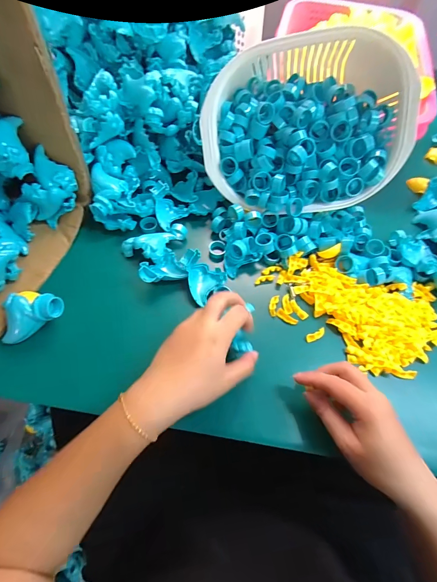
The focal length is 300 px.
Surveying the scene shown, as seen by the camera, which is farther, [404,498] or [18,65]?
[18,65]

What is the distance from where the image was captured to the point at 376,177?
400mm

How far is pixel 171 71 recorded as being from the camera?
1.445ft

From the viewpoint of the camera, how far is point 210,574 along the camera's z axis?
0.420 metres

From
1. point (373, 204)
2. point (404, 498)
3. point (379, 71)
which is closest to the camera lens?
point (404, 498)

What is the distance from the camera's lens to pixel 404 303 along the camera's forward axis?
15.87 inches

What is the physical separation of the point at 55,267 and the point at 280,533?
50.2cm

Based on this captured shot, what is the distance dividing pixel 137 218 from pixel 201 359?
268 millimetres

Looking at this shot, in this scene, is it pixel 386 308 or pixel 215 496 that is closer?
pixel 386 308

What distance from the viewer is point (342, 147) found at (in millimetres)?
403

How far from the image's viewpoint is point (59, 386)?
0.411 m

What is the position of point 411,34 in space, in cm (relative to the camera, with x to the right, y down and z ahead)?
(37.0, -49.2, 57.4)

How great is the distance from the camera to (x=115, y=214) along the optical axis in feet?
1.454

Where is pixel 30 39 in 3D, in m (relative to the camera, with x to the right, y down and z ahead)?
(-0.183, -0.244, 0.290)

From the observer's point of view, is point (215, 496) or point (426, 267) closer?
point (426, 267)

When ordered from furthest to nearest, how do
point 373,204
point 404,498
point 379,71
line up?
point 373,204, point 379,71, point 404,498

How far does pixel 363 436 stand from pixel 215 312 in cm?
18.3

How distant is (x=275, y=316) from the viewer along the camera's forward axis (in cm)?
40.6

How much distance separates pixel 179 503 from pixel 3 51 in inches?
24.26

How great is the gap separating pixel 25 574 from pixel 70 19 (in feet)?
2.040

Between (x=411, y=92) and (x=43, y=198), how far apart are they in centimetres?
48.5

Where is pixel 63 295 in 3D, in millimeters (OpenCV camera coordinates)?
(-216, 7, 418)

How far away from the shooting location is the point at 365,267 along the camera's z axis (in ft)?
1.426
